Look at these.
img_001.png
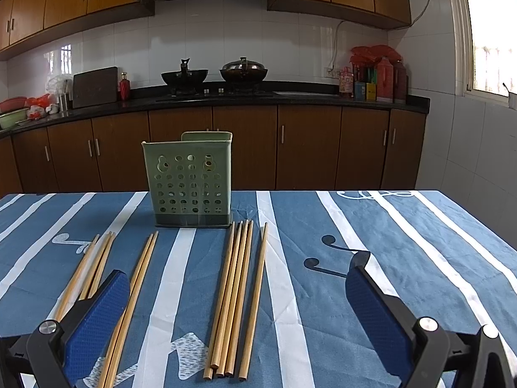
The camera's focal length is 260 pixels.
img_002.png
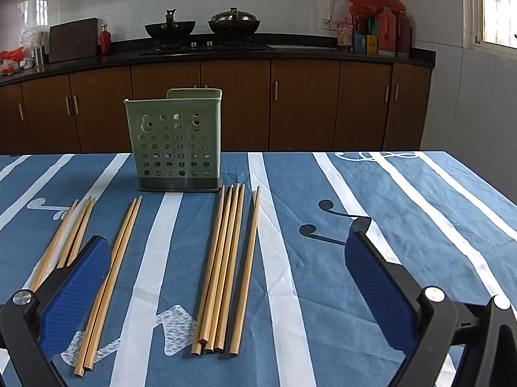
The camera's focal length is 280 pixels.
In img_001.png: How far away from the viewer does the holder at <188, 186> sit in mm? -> 394
